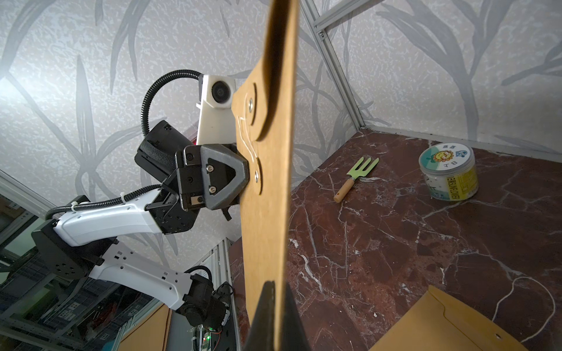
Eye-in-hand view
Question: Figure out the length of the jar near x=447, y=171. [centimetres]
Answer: ~11.2 centimetres

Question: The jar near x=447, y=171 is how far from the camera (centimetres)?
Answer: ~37.4 centimetres

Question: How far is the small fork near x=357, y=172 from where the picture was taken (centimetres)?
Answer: ~62.6 centimetres

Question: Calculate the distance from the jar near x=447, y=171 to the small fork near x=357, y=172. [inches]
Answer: ~10.2 inches

